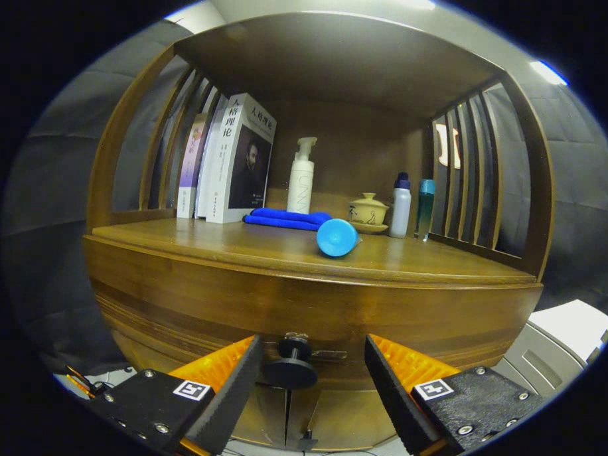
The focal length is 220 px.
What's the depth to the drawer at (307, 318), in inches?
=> about 5.8 in
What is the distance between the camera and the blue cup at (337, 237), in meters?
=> about 0.169 m
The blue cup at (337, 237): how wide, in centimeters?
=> about 3.3 cm
